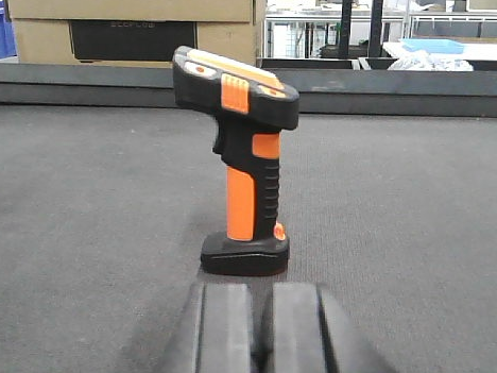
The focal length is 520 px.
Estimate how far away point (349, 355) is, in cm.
8.6
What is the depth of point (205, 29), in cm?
102.4
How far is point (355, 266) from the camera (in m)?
0.469
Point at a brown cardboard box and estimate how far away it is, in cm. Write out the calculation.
Position in the image: (97, 4)
Opposite edges: (7, 5), (264, 6)
Size in pixels = sqrt((264 - 7)**2 + (6 - 5)**2) = 257 px
Actual size ~ 49.8 cm
Depth = focal length * actual size / size in pixels = 520 * 49.8 / 257 = 100.8 cm
